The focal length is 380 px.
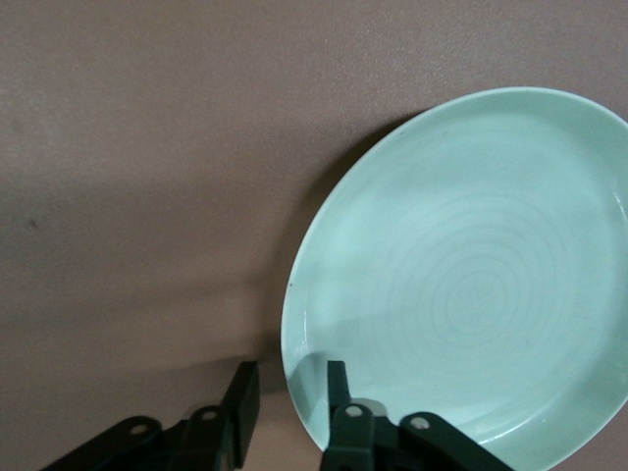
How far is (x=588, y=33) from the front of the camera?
0.159 metres

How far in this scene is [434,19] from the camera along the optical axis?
5.71 inches

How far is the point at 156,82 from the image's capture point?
0.132 meters

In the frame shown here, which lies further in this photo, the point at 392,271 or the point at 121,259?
the point at 392,271

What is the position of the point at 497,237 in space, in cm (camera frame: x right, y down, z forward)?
(8.1, -0.1, 17.1)

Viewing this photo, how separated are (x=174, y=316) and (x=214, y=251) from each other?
0.032 meters

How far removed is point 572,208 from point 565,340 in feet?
0.226

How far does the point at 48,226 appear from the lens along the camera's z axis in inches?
5.36

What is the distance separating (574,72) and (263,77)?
0.133 meters

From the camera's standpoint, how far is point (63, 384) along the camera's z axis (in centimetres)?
15.1

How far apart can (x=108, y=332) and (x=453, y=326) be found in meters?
0.150

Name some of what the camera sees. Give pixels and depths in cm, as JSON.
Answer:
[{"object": "green plate", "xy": [471, 285], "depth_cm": 17.5}]

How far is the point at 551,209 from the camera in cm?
17.3

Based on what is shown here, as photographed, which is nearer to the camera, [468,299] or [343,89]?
[343,89]

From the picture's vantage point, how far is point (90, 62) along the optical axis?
127 millimetres

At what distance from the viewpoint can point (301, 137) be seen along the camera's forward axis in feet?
0.479

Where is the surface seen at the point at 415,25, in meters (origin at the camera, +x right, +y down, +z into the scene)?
(0.038, -0.082, 0.144)
